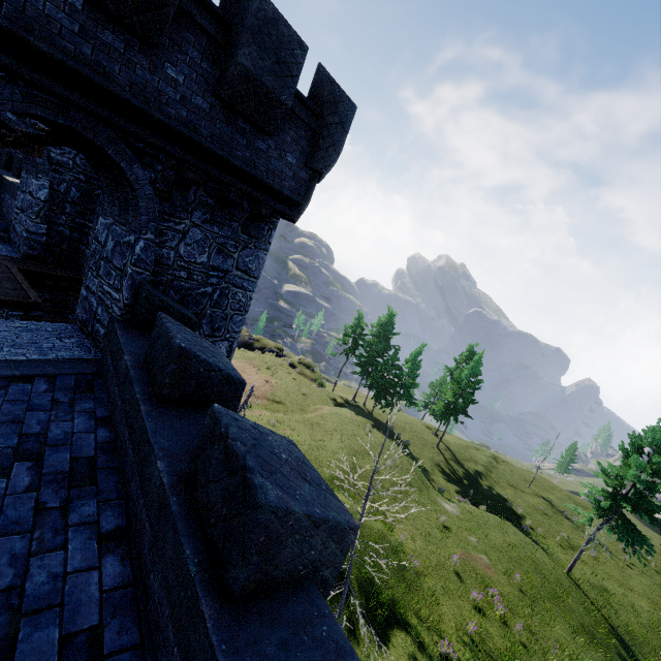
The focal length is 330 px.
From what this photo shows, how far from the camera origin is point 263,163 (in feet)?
24.8

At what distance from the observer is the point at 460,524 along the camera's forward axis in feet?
80.6

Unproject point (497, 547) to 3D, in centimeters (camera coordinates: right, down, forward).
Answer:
(1192, 1554, 2362)

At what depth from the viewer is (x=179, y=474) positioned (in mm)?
3486

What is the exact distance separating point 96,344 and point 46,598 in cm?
561

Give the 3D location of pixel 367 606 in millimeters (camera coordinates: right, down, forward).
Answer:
(1606, 12102, 14477)

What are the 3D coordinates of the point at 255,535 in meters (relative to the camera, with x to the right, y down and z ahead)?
(-0.53, 1.46, 2.36)

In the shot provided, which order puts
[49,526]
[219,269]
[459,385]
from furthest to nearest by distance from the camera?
[459,385], [219,269], [49,526]

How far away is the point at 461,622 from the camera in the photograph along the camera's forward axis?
16234mm

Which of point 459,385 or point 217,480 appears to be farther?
point 459,385

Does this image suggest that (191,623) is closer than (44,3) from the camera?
Yes

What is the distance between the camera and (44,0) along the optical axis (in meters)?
4.29

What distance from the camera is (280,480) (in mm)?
2727

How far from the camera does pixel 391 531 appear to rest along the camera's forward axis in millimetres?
19250

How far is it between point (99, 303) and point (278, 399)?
100 feet

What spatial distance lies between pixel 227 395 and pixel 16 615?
2930 millimetres

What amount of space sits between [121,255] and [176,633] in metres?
6.72

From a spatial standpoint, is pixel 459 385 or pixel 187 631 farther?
pixel 459 385

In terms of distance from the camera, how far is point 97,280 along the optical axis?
759cm

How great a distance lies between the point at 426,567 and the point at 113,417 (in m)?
20.3

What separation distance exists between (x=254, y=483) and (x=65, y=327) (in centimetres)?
796

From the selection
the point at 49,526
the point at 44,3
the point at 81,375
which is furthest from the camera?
the point at 81,375

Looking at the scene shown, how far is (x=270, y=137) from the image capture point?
7422 mm
